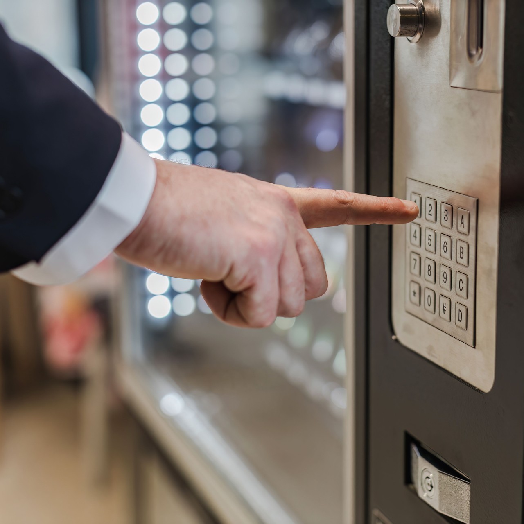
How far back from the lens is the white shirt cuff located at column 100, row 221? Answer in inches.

25.7

